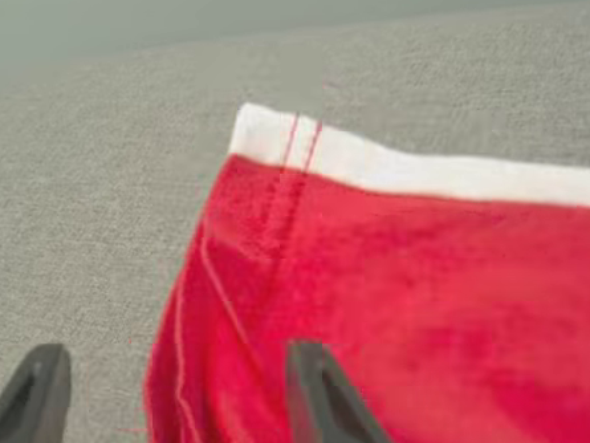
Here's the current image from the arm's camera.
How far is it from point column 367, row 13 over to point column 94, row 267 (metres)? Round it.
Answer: 0.49
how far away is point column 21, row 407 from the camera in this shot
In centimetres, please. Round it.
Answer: 9
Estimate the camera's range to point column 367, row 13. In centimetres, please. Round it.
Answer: 67
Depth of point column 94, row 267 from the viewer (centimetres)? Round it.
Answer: 24
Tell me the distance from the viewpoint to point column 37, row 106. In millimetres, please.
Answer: 370
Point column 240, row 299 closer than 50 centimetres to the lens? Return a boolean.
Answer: True
